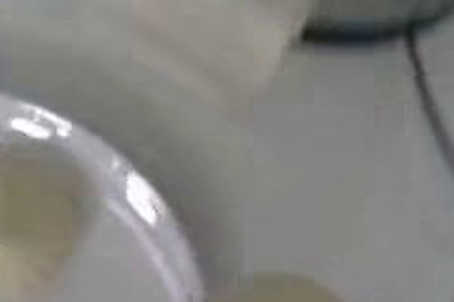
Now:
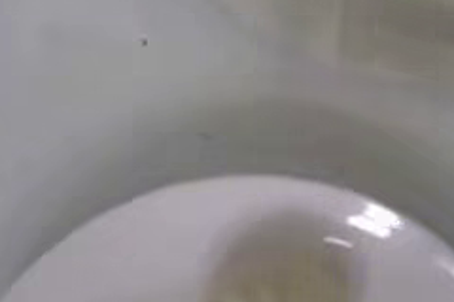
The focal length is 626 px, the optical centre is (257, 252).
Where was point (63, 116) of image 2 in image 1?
out of view
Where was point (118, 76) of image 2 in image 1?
out of view
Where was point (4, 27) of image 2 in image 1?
out of view
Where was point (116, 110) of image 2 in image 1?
out of view
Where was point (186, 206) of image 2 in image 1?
out of view
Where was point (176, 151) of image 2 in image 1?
out of view
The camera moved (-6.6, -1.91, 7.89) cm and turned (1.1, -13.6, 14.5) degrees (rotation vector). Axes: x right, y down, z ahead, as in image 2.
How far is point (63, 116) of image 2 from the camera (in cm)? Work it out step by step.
In image 1: out of view, so can't triangulate
Depth by eye ~ 32.5 cm
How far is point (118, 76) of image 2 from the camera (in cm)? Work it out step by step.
In image 1: out of view, so can't triangulate
Depth by eye ~ 33.0 cm
